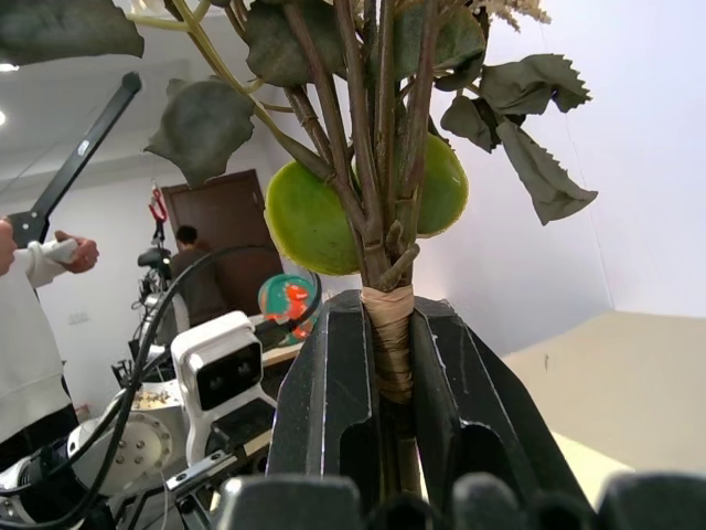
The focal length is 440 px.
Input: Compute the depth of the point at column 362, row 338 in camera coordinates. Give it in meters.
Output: 0.074
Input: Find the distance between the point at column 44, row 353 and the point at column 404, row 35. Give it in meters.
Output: 1.047
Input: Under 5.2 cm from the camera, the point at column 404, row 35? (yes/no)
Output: No.
